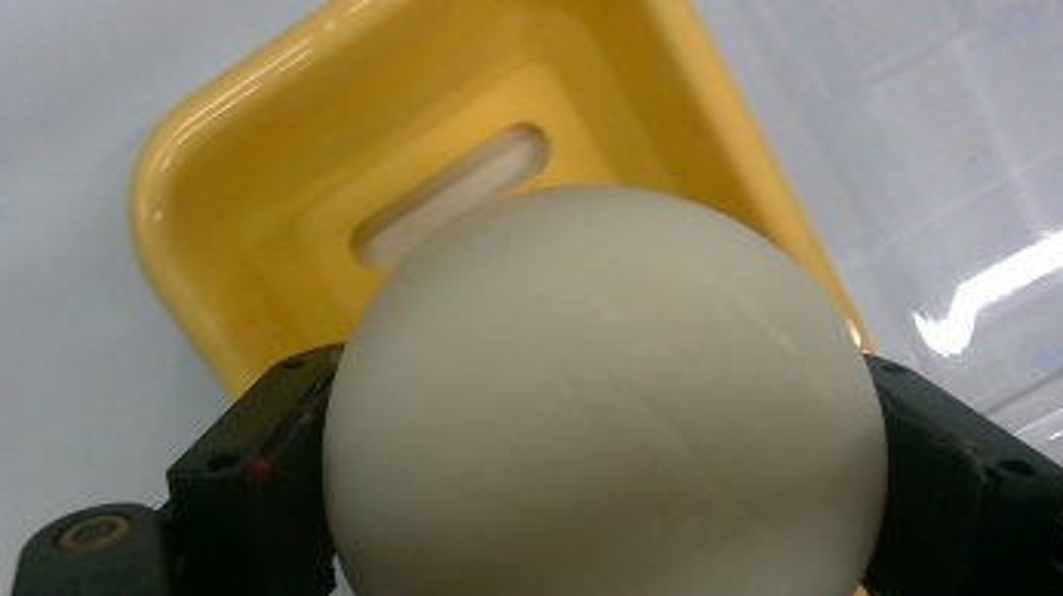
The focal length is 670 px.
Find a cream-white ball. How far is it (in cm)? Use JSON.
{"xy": [606, 437], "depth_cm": 6.8}
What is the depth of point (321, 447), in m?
0.08
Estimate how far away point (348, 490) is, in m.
0.07
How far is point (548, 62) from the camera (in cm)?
11.9
